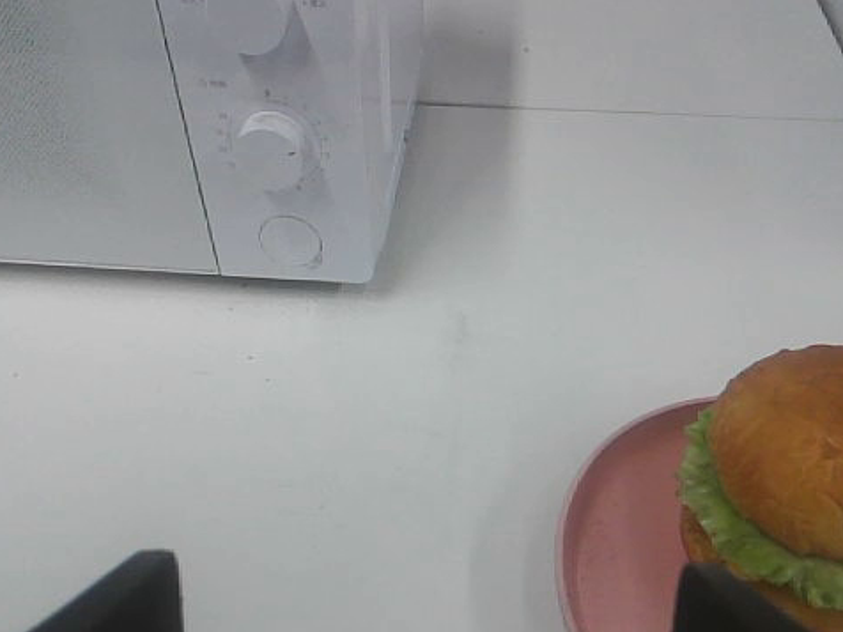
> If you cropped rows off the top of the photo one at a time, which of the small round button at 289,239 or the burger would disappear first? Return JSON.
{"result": "the small round button"}
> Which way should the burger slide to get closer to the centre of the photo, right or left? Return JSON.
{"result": "left"}
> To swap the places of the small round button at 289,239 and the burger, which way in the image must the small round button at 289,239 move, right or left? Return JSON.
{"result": "right"}
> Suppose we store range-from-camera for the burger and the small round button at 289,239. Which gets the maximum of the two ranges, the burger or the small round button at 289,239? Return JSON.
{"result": "the small round button"}
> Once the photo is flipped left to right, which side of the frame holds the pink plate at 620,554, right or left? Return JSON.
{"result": "left"}
